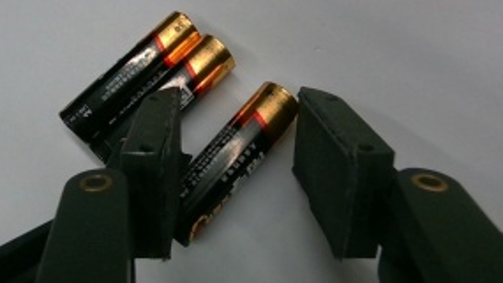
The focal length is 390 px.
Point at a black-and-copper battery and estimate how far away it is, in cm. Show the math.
Pixel: (232, 154)
Endpoints: (209, 145), (246, 177)
Apparent size = √((246 − 209)² + (177 − 145)²) = 49 px
Physical size ≈ 1.4 cm
Depth = focal length × physical size ÷ apparent size = 390 × 1.4 ÷ 49 = 11.1 cm
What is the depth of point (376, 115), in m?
0.112
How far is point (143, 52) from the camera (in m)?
0.118
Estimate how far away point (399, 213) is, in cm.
6.3
